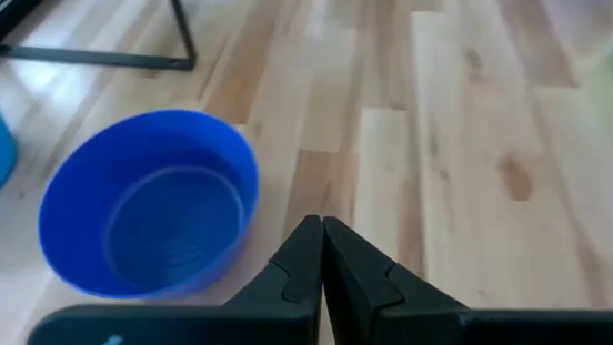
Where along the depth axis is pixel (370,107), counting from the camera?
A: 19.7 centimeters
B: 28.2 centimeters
B: 28.2 centimeters
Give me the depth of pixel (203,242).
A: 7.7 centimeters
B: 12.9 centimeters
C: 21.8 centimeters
C: 21.8 centimeters
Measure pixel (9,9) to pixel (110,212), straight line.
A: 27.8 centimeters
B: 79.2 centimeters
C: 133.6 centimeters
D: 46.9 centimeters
A: 27.8 centimeters
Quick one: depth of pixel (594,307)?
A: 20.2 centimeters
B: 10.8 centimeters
A: 20.2 centimeters
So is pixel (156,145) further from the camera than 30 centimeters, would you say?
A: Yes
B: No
B: No
